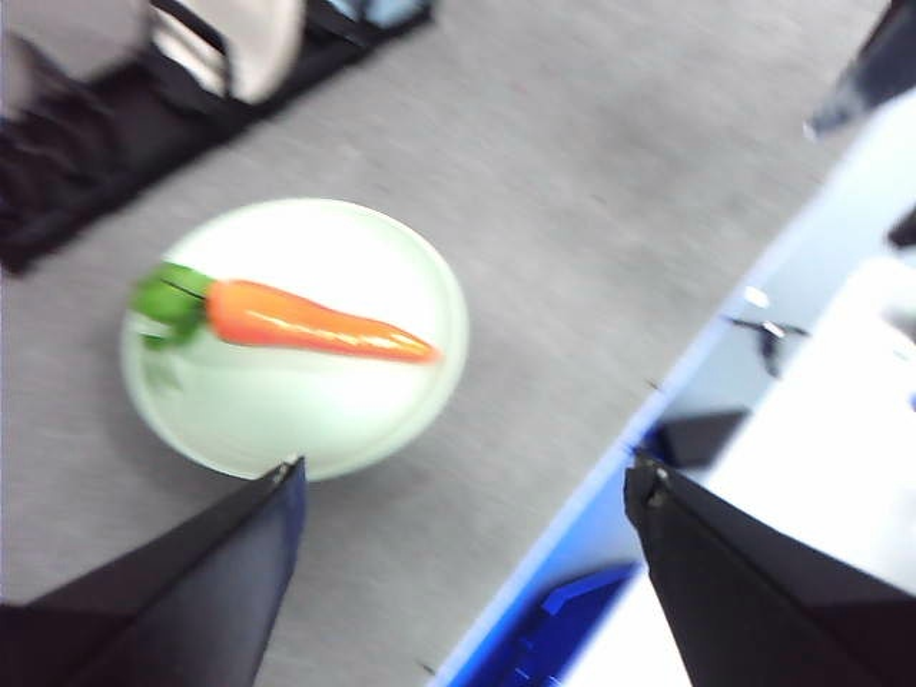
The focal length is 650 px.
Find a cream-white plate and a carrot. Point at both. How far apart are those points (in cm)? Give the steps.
Cream-white plate: at (239, 408), depth: about 39.9 cm
Carrot: at (249, 314), depth: about 40.1 cm
Gap in the image plane: about 5.8 cm
Depth gap = 40.1 - 39.9 = 0.2 cm
Total distance = sqrt(gap in the image plane^2 + depth gap^2) = sqrt(5.8^2 + 0.2^2) = 5.8 cm
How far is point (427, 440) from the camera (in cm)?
40.1
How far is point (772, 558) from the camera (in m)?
0.09
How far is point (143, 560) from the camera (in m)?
0.09
